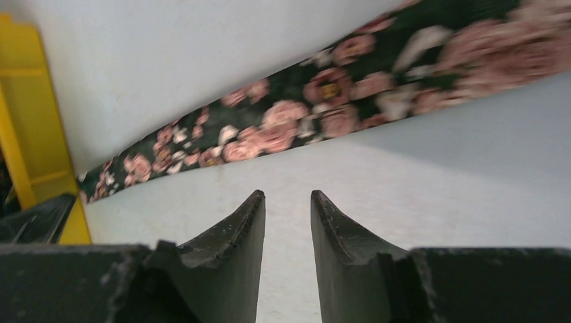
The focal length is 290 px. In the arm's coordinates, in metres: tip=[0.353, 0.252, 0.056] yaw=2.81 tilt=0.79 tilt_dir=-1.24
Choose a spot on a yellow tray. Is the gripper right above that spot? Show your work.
Yellow tray: at (32, 138)
Going straight down, the gripper lands at: (325, 171)
Gap right in the picture ~ -0.348 m
Gap up in the picture ~ -0.005 m, ignoring height (the point only appears above the landing spot because of the viewpoint)
Picture right, in the arm's axes = (cos(yaw), sin(yaw)) = (cos(2.81), sin(2.81)) = (-0.946, 0.326)
Picture up, in the arm's axes = (-sin(yaw), cos(yaw)) = (-0.326, -0.946)
Move = gap right * picture right + gap up * picture up = -0.348 * (-0.946, 0.326) + (-0.005) * (-0.326, -0.946) = (0.331, -0.109) m
Target = tip + move = (0.353, 0.252) + (0.331, -0.109) = (0.684, 0.143) m
Length of the move = sqrt(0.331**2 + (-0.109)**2) = 0.348 m
Lined up (within 0.02 m)? 0.348 >= 0.02, so no
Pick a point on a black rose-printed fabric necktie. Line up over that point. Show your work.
Black rose-printed fabric necktie: at (445, 52)
Going straight down, the gripper lands at: (325, 171)
Gap right in the picture ~ 0.062 m
Gap up in the picture ~ 0.070 m
Picture right, in the arm's axes = (cos(yaw), sin(yaw)) = (cos(2.81), sin(2.81)) = (-0.946, 0.326)
Picture up, in the arm's axes = (-sin(yaw), cos(yaw)) = (-0.326, -0.946)
Move = gap right * picture right + gap up * picture up = 0.062 * (-0.946, 0.326) + 0.070 * (-0.326, -0.946) = (-0.081, -0.046) m
Target = tip + move = (0.353, 0.252) + (-0.081, -0.046) = (0.272, 0.206) m
Length of the move = sqrt((-0.081)**2 + (-0.046)**2) = 0.093 m
Lined up before the move (within 0.02 m)? 0.093 >= 0.02, so no
